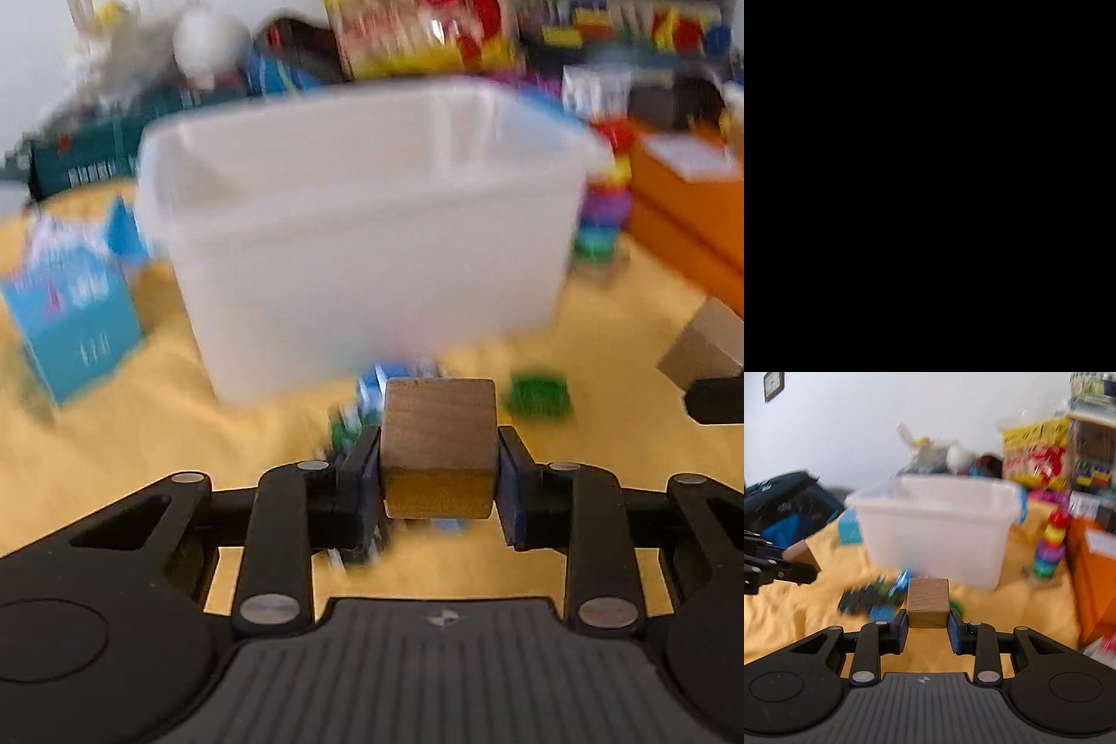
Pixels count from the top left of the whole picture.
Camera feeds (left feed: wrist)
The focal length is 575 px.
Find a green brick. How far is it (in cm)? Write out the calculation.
Location: (538, 395)
Edge pixels: (537, 420), (538, 372)
Size in pixels = sqrt((538 - 537)^2 + (420 - 372)^2) = 48 px
Real size: about 3.0 cm
Distance = focal length * real size / size in pixels = 575 * 3.0 / 48 = 35.9 cm
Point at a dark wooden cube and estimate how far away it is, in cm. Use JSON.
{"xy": [438, 444], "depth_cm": 13.8}
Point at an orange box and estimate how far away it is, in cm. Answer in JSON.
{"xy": [728, 219], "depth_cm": 41.5}
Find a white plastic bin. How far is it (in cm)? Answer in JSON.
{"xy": [361, 241], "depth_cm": 29.6}
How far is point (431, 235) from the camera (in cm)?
31.4
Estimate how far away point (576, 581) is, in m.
0.067
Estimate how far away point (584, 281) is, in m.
0.465
